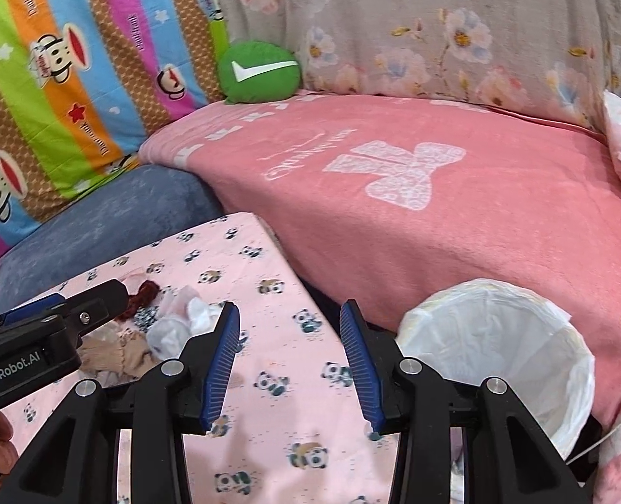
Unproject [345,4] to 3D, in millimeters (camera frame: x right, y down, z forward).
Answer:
(137, -821, 739)

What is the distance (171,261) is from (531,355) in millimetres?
559

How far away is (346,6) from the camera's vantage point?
0.743 meters

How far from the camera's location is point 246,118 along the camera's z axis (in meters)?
0.882

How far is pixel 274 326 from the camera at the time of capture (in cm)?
34.1

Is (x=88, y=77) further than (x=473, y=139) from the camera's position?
Yes

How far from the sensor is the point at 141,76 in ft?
2.568

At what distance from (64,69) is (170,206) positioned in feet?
1.965

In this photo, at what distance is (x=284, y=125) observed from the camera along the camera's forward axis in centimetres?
78.1

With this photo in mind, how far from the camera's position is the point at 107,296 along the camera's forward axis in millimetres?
117

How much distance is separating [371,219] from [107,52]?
0.968 meters

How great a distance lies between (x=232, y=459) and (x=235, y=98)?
1.223 m

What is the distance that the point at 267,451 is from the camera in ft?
0.749

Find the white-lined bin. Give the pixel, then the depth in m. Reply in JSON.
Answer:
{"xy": [500, 349], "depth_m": 0.344}

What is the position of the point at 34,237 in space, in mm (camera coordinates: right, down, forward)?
(-860, -35, 640)

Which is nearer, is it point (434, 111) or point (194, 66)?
point (434, 111)

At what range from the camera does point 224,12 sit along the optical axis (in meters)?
0.910

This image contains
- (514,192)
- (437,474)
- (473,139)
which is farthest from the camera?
(473,139)
